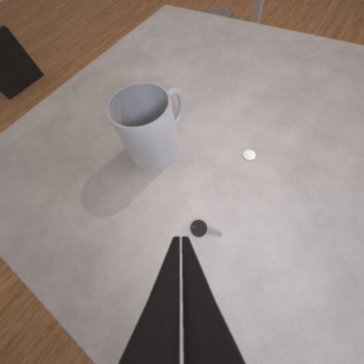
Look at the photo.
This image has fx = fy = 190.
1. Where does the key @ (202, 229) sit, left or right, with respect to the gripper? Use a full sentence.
To line up with the key @ (202, 229), the gripper must shift right.
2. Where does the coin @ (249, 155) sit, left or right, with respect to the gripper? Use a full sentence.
To line up with the coin @ (249, 155), the gripper must shift right.
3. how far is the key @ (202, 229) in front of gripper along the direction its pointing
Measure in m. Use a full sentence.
The approach depth from the fingertips to the key @ (202, 229) is about 0.13 metres.
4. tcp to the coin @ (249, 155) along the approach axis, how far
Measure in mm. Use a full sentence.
Ignoring sideways offset, the coin @ (249, 155) is ahead of the fingertips along the gripper's axis by 205 millimetres.
